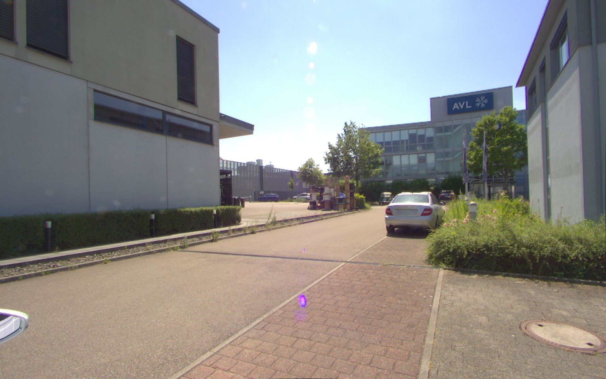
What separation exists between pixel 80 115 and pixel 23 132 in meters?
1.58

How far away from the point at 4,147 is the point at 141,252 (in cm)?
425

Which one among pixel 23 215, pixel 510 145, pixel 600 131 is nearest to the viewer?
pixel 23 215

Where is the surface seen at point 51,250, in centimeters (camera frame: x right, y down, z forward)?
(-625, 132, 769)

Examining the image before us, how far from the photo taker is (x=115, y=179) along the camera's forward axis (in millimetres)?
10380

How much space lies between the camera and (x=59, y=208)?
892 cm

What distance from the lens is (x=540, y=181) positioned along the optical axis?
741 inches

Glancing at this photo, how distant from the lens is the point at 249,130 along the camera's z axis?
686 inches

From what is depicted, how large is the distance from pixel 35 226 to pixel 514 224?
35.7ft

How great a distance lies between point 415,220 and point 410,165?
3846 cm

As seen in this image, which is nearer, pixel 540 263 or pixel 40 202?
pixel 540 263

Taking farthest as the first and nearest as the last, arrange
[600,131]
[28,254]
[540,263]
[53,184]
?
[600,131]
[53,184]
[28,254]
[540,263]

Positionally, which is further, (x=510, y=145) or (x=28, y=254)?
(x=510, y=145)

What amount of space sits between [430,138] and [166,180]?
47.9m

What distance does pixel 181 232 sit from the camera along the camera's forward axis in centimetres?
1114

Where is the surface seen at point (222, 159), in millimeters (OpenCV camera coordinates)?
(-3905, -1662, 15047)

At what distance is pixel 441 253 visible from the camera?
650 centimetres

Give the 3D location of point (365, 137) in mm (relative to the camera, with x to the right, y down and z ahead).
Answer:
(8050, -7309, 40542)

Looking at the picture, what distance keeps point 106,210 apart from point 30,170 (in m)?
2.06

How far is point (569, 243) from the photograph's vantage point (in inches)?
215

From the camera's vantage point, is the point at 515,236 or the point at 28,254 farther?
the point at 28,254

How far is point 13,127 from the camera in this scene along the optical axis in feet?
26.3

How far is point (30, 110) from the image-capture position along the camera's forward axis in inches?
329
